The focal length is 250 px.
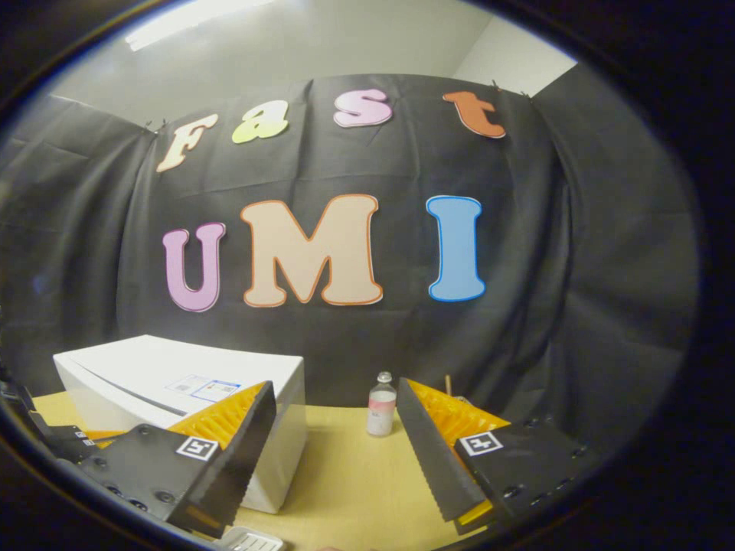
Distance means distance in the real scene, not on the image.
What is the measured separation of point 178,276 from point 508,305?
0.995 m

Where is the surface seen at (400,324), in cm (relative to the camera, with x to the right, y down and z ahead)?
(8.2, 13.6, 58.5)

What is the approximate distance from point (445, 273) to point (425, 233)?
12.2 cm

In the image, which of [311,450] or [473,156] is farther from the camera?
[473,156]

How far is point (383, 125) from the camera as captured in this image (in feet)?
2.017

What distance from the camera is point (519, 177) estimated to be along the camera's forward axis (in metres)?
0.583

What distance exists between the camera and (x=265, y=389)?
12.7cm

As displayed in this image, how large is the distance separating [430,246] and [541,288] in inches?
14.82

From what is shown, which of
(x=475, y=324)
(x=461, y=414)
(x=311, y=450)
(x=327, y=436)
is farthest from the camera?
(x=475, y=324)

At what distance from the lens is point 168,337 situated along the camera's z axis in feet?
2.007

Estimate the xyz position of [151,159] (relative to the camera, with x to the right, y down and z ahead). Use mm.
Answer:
(-975, -642, 668)

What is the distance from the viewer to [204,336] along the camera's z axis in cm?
60.2

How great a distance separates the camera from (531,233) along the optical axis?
1.878 ft

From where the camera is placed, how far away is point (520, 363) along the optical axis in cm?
59.7

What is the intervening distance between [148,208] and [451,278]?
111.6cm

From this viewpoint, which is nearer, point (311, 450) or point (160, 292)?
point (311, 450)

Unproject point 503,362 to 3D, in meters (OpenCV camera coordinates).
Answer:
(0.406, 0.278, 0.593)

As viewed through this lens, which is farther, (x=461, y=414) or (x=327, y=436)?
(x=327, y=436)

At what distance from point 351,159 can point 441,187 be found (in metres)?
0.258

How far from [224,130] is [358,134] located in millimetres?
522

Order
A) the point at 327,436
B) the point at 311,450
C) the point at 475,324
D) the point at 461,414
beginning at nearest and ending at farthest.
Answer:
the point at 461,414 → the point at 311,450 → the point at 327,436 → the point at 475,324

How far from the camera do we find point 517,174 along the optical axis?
0.585 metres

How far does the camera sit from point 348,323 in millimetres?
587
